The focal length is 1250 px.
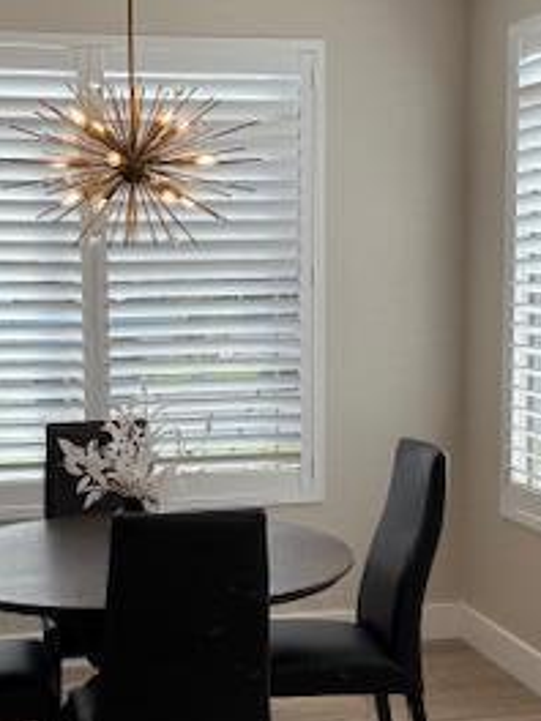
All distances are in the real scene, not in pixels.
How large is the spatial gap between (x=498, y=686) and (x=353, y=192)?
1.96 meters

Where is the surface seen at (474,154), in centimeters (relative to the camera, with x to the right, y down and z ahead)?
(80, -82, 500)

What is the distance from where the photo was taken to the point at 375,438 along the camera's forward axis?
5.02 metres

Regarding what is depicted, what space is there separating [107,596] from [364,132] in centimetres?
275

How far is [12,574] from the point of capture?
3.17 m

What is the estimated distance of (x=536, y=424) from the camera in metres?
4.50

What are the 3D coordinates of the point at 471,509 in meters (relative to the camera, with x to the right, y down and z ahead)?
(0.81, 0.61, 5.09)

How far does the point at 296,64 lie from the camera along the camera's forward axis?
4.84 m

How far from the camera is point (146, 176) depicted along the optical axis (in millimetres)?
3444

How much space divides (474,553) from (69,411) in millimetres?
1737

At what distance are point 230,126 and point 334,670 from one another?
2236 mm

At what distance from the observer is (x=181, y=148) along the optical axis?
140 inches

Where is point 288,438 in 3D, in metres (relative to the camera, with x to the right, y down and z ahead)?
(0.07, 0.31, 4.92)

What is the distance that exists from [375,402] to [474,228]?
0.80 m

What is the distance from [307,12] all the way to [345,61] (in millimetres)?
238

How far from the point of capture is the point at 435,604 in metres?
5.15

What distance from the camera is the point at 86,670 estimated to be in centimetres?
481

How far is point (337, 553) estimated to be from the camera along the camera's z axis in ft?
11.3
